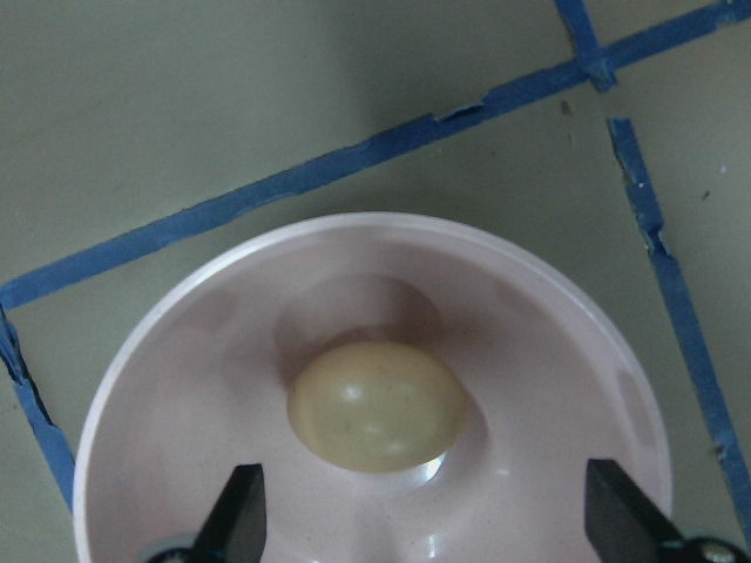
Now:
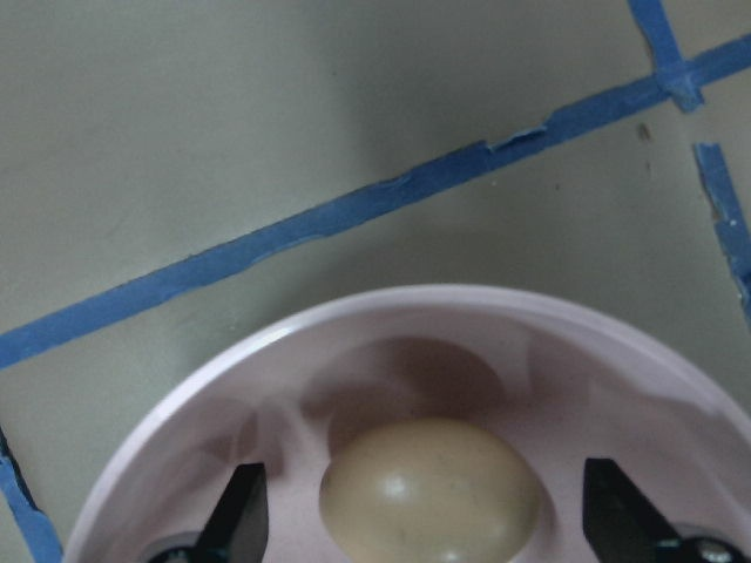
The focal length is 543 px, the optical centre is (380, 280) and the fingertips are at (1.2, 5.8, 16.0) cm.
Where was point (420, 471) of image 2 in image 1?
[365, 378]
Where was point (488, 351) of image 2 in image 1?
[429, 285]
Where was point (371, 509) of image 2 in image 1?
[325, 408]
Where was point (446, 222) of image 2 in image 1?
[399, 182]
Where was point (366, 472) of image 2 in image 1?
[322, 379]
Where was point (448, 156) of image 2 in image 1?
[402, 127]
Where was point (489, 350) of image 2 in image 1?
[429, 284]
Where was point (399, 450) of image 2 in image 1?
[349, 362]
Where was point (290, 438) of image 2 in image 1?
[265, 359]
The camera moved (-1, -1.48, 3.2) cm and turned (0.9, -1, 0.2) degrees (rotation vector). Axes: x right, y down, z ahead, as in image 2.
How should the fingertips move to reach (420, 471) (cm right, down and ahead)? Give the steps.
Same point in image 1: (365, 378)
Lens distortion: small
Corrected for the turn = (365, 378) rotated by (-0.9, 1, -0.2) degrees = (375, 387)
Shift in y = 387 - 471 = -84 px
Pixels from centre = 387 - 280 = 107 px
Depth = (focal length * move down - pixels from centre * move ahead) / shift = (543 * (-1.48) - 107 * 3.2) / (-84) = (-803.64 - 342.4) / (-84) = -1146.04 / (-84) = 13.6 cm
Right of the camera = (x - centre x) * depth / focal length = (420 - 380) * 13.6 / 543 = 1.0 cm
Down from the camera = (y - centre y) * depth / focal length = (471 - 280) * 13.6 / 543 = 4.8 cm
Offset = (right, down, depth) - fingertips = (1.0, 4.8, 13.6) - (1.2, 5.8, 16.0) = (-0.2, -1.0, -2.4) cm
Between the fingers? maybe
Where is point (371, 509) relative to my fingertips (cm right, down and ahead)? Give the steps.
Same point in image 1: (325, 408)
Lens distortion: small
Corrected for the turn = (325, 408) rotated by (-0.9, 1, -0.2) degrees = (335, 417)
Shift in y = 417 - 509 = -92 px
Pixels from centre = 417 - 280 = 137 px
Depth = (focal length * move down - pixels from centre * move ahead) / shift = (543 * (-1.48) - 137 * 3.2) / (-92) = (-803.64 - 438.4) / (-92) = -1242.04 / (-92) = 13.5 cm
Right of the camera = (x - centre x) * depth / focal length = (371 - 380) * 13.5 / 543 = -0.2 cm
Down from the camera = (y - centre y) * depth / focal length = (509 - 280) * 13.5 / 543 = 5.7 cm
Offset = (right, down, depth) - fingertips = (-0.2, 5.7, 13.5) - (1.2, 5.8, 16.0) = (-1.4, -0.1, -2.5) cm
Between the fingers? maybe
